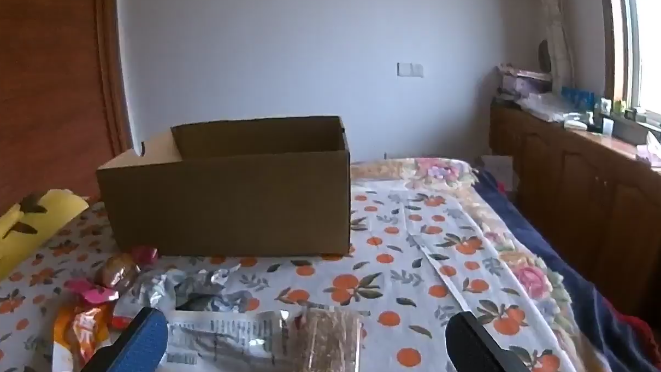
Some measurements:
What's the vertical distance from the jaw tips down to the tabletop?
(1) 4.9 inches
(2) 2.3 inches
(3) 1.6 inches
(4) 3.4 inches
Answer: 1
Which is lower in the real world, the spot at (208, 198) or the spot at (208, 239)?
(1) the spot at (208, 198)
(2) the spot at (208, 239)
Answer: 2
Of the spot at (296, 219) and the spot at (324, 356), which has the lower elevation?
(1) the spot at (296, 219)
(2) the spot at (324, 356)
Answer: 2
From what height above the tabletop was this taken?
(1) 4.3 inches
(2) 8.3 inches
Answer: 2
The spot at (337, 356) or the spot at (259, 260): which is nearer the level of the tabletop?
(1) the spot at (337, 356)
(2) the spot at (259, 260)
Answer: 2
